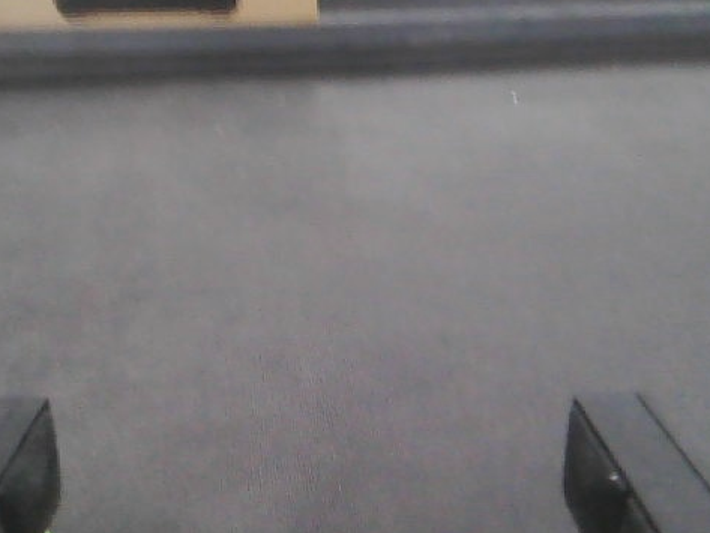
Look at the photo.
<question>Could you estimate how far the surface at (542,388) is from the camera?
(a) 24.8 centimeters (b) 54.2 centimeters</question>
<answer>(b) 54.2 centimeters</answer>
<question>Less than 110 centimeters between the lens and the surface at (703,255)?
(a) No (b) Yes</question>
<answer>(b) Yes</answer>
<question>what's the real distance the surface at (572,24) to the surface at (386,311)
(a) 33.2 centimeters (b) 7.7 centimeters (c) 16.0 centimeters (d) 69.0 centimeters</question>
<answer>(d) 69.0 centimeters</answer>
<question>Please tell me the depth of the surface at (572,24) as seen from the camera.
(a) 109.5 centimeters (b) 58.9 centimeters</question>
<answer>(a) 109.5 centimeters</answer>
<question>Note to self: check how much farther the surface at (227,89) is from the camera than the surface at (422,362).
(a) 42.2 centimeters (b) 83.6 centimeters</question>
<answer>(a) 42.2 centimeters</answer>
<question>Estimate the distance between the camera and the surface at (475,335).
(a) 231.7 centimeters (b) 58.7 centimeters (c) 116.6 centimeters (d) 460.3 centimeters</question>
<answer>(b) 58.7 centimeters</answer>
